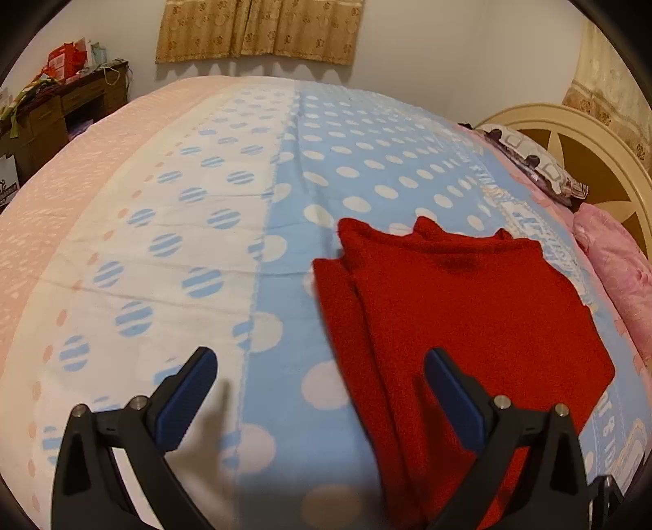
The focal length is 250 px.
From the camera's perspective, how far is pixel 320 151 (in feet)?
1.067

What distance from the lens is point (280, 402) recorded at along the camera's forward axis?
124 mm

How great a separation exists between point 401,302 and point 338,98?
2.373 feet

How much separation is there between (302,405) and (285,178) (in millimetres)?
222

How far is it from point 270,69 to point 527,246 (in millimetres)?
2017

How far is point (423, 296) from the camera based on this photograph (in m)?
0.175

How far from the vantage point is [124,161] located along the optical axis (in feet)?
0.790

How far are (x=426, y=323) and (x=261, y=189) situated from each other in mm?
198

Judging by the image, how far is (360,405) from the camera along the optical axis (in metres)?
0.120

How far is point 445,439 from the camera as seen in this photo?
0.104m

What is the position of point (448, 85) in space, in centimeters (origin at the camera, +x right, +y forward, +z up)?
(111.4, 142.7, 164.5)

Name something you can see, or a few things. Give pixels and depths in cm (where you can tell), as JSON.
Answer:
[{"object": "red knitted garment", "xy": [460, 310], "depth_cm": 17.6}, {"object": "wooden desk", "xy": [52, 111]}, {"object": "pink pillow", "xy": [619, 268]}, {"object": "cream headboard", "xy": [586, 134]}, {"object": "patterned pillow", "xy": [534, 163]}]

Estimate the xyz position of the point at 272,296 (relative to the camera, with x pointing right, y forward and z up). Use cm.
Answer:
(-3.2, 16.6, -1.3)

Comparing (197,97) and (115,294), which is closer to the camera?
(115,294)

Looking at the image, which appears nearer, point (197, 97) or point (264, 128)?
point (264, 128)

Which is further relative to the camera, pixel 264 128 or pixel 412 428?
pixel 264 128

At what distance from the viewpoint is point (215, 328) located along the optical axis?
0.144m

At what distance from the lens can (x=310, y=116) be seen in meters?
0.431
